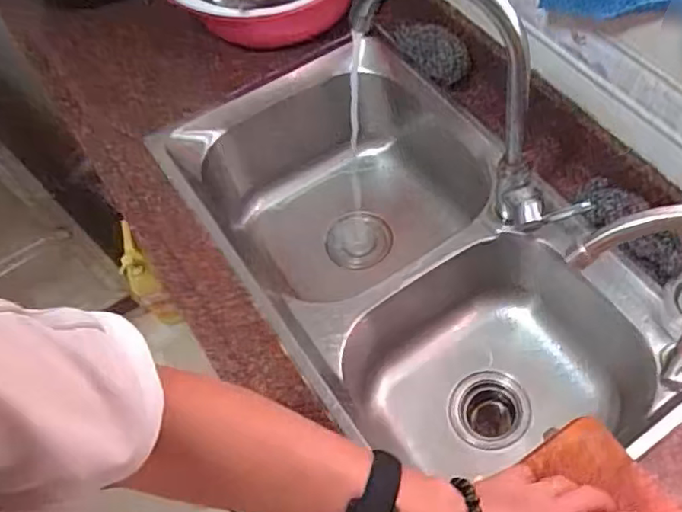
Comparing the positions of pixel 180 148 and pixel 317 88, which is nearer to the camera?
pixel 180 148

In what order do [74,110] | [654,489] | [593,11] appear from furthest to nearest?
1. [74,110]
2. [593,11]
3. [654,489]

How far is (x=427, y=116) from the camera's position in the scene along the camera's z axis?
3.350ft

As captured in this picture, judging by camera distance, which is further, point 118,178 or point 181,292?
point 118,178

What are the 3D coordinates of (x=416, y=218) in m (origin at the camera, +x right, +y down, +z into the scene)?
(0.129, -0.062, 1.015)

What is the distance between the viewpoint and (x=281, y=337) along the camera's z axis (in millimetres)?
719

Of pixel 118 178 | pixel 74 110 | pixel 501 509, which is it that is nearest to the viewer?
pixel 501 509

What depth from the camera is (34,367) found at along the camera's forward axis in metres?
0.318

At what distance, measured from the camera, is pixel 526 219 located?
713 millimetres

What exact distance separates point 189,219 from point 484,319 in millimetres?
416

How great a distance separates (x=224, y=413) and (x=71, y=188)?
1121mm

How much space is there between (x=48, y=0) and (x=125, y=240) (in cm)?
51.7

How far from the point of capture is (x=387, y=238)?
1008mm

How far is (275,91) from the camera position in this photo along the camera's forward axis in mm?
950

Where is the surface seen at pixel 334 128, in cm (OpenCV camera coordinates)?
(-0.6, -21.9, 108.7)

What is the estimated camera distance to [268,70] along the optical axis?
0.956 m

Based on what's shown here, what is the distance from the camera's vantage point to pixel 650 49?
0.612 meters

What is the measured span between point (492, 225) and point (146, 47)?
0.656m

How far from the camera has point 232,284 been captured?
2.537 ft

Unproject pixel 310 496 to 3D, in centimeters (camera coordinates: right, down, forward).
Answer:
(-1.9, 15.6, 39.0)

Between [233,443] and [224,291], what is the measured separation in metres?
0.396

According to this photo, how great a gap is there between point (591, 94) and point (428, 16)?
0.305 meters

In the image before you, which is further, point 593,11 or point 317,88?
point 317,88
